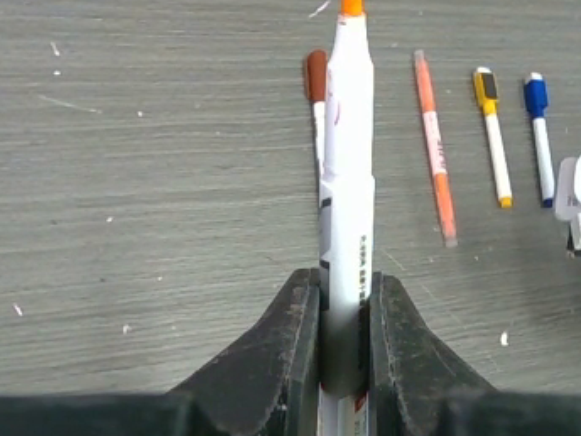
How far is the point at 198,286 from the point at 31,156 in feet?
0.41

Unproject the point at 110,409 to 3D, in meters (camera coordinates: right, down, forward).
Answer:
(-0.009, 0.010, 0.036)

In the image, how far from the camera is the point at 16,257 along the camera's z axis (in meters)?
0.38

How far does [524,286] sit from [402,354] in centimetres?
38.1

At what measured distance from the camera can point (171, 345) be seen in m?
0.38

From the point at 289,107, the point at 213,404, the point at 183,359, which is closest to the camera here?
the point at 213,404

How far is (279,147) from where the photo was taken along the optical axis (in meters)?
0.44

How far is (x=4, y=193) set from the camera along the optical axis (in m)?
0.39

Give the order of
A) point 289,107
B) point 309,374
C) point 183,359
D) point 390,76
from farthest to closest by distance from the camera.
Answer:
1. point 390,76
2. point 289,107
3. point 183,359
4. point 309,374

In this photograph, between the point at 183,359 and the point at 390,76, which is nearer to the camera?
the point at 183,359

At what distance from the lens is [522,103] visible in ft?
1.65

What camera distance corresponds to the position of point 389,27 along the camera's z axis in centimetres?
49.8

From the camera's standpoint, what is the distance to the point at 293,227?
421 millimetres

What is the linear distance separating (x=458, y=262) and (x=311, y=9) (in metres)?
0.21

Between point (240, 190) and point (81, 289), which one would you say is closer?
point (81, 289)

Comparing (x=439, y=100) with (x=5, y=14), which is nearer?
(x=5, y=14)

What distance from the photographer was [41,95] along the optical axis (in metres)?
0.41

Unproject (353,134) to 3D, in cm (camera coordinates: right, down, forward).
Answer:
(1.1, -1.4, 11.2)

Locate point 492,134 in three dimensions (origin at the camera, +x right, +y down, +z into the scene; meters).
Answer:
(0.149, -0.062, 0.477)

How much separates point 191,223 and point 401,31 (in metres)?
0.23

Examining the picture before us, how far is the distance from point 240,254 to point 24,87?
0.17m

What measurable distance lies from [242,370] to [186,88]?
0.37 metres

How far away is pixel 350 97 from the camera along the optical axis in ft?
0.36
